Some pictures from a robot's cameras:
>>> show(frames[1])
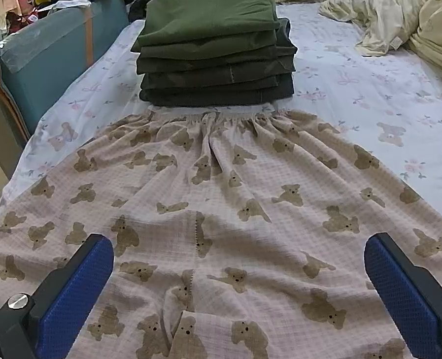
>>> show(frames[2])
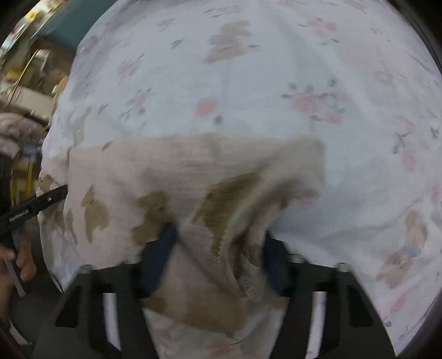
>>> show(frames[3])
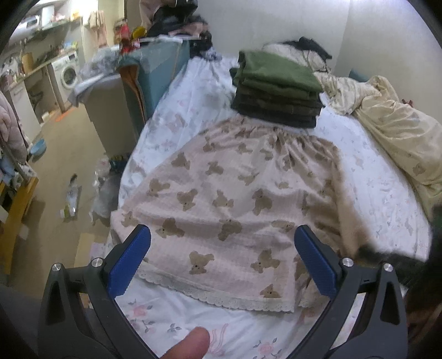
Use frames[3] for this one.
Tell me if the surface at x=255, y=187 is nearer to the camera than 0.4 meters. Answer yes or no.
Yes.
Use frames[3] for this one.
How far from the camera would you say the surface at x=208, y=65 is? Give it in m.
0.908 meters.
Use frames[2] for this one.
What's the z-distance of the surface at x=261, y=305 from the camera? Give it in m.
0.087 meters.
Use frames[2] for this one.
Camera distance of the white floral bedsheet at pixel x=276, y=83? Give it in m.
0.107 meters.
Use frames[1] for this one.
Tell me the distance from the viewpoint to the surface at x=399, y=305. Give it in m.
0.077 meters.
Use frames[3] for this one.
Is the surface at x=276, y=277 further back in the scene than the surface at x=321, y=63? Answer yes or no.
No.
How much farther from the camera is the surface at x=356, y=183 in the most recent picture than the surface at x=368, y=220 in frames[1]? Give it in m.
0.049 meters.
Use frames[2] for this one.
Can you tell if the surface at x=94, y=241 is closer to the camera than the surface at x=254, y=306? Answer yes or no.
No.
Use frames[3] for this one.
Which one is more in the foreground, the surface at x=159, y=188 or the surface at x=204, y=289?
The surface at x=204, y=289.
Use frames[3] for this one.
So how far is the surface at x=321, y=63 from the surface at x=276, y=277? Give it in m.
1.654 meters.
